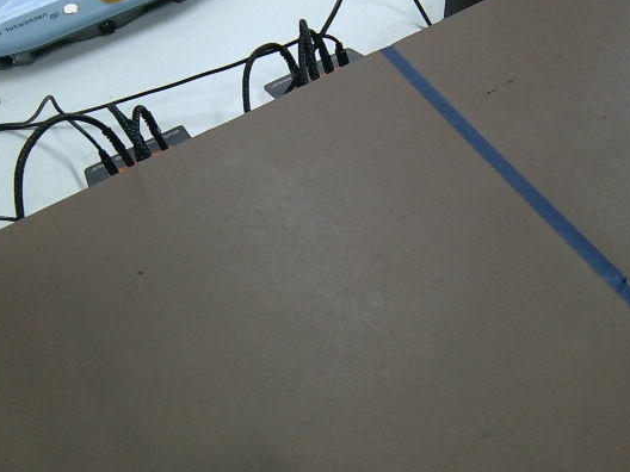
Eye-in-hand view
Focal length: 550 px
sensor-to-point (44, 424) distance	27.0 centimeters
point (150, 324) depth	29.6 centimeters
dist point (265, 329) to point (481, 135)	18.2 centimeters
